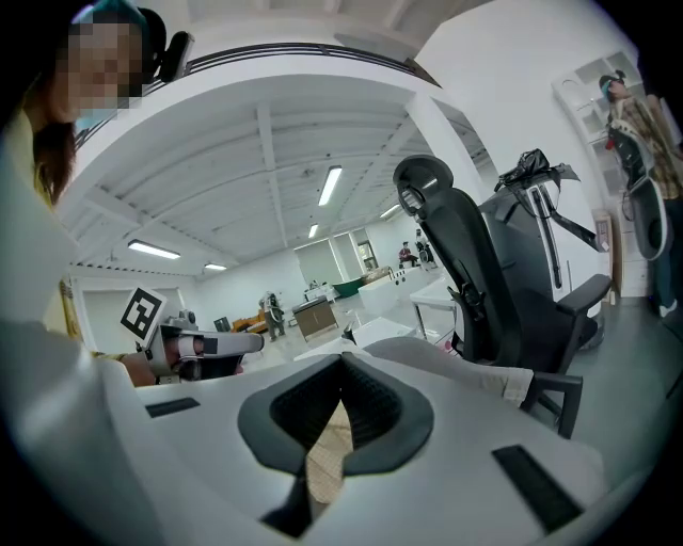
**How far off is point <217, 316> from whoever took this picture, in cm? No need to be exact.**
431 centimetres

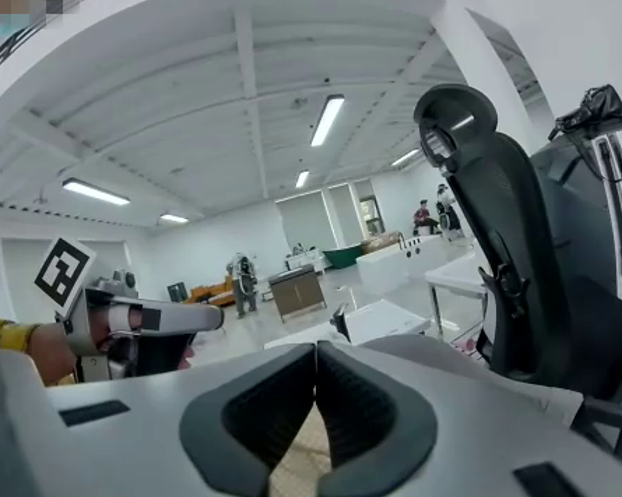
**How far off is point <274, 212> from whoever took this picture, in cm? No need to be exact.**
507 centimetres

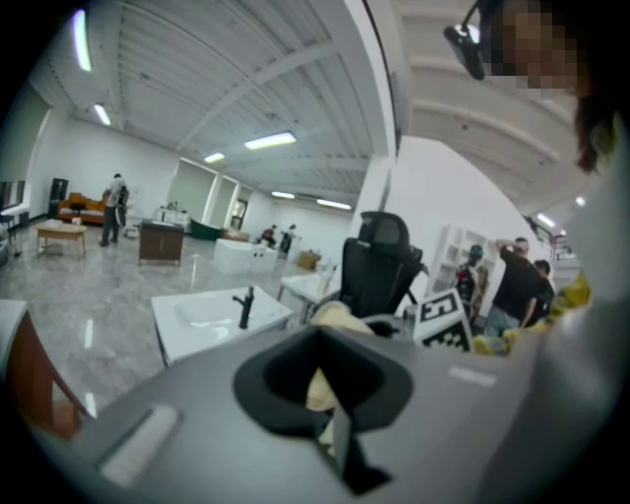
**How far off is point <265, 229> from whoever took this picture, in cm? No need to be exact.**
577 centimetres

